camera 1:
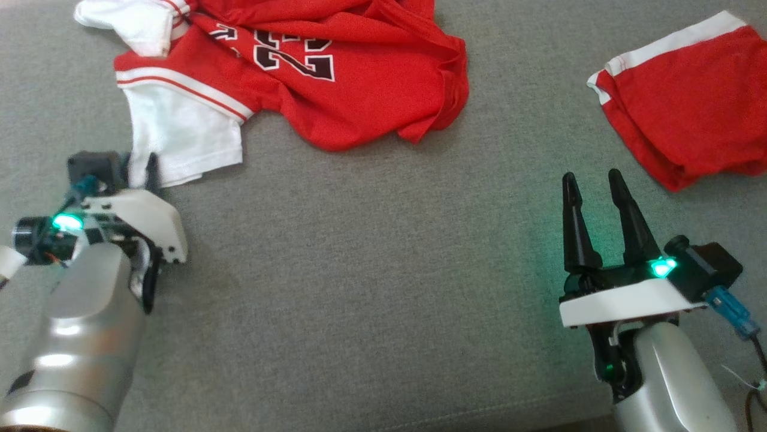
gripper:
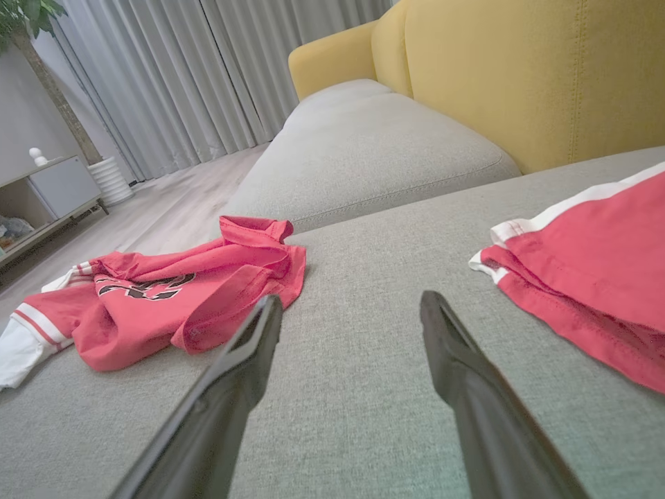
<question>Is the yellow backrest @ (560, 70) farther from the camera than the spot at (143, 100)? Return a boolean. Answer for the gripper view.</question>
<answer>False</answer>
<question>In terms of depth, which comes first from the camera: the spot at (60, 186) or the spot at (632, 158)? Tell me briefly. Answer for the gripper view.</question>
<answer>The spot at (632, 158) is nearer the lens.</answer>
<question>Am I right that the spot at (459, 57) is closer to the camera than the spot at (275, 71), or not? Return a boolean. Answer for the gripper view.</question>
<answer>True</answer>
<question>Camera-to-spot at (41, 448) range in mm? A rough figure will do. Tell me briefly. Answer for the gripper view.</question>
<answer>It's roughly 208 millimeters from the lens.</answer>
